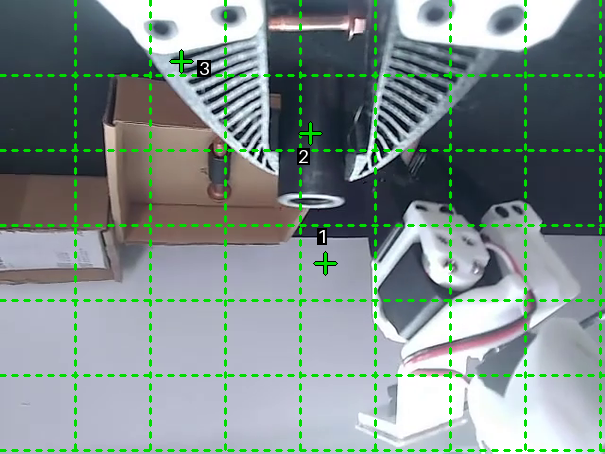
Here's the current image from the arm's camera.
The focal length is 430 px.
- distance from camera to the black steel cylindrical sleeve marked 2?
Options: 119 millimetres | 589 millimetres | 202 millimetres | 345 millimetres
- 119 millimetres
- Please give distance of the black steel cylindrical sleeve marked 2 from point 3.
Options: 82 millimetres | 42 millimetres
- 42 millimetres
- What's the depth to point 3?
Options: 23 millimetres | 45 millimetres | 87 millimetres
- 87 millimetres
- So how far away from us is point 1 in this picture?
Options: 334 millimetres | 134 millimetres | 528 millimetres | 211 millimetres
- 528 millimetres
